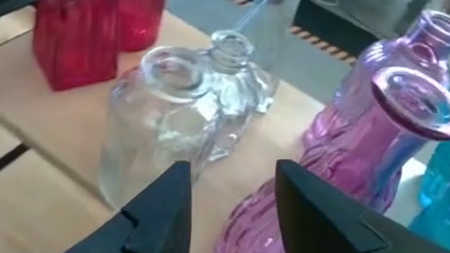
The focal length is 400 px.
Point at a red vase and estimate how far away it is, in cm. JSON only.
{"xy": [76, 21], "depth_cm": 25.9}
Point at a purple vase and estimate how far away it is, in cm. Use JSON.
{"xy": [418, 51], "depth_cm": 23.8}
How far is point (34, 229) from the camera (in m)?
0.36
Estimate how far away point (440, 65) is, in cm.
23.8
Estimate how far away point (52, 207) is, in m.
0.38
